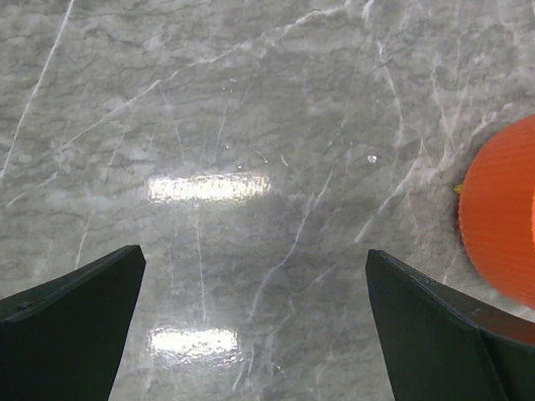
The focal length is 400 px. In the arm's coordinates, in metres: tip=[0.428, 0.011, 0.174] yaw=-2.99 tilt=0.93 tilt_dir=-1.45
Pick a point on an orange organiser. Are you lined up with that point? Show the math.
Orange organiser: at (527, 194)
Spot straight below the gripper: (252, 241)
Error right in the image: about 0.151 m
Error up in the image: about 0.031 m
Image right, in the arm's axes = (cos(yaw), sin(yaw)) = (cos(-2.99), sin(-2.99)) = (-0.989, -0.151)
Image up, in the arm's axes = (-sin(yaw), cos(yaw)) = (0.151, -0.989)
Move = error right * image right + error up * image up = 0.151 * (-0.989, -0.151) + 0.031 * (0.151, -0.989) = (-0.145, -0.053) m
Goal = tip + move = (0.428, 0.011) + (-0.145, -0.053) = (0.283, -0.042) m
Length of the move = sqrt((-0.145)^2 + (-0.053)^2) = 0.154 m
Lined up (within 0.02 m)? 0.154 >= 0.02, so no
